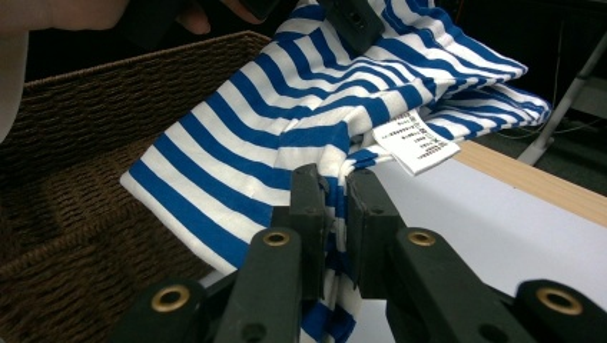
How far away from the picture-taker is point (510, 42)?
5.013 ft

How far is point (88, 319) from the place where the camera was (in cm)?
22.3

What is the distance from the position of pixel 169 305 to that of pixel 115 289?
0.709ft

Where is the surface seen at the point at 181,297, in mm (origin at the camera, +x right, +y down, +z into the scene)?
(-22, 23, 56)

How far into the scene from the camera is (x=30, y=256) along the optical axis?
175 millimetres

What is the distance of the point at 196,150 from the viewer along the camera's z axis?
0.553 ft

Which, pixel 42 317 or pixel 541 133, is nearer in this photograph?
pixel 42 317

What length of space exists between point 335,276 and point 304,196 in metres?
0.028

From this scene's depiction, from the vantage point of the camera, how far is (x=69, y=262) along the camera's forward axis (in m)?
0.193

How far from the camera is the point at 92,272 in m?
0.208

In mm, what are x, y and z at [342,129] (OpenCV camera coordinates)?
(15, -16, 119)

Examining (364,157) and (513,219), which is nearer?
(364,157)

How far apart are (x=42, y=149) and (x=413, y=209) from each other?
451 millimetres

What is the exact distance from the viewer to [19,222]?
0.338 meters

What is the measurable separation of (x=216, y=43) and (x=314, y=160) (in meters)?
0.413

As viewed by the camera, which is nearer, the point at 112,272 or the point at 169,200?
the point at 169,200

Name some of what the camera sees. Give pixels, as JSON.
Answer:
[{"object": "striped garment", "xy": [287, 107]}]

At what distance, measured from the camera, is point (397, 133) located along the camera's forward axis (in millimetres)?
123
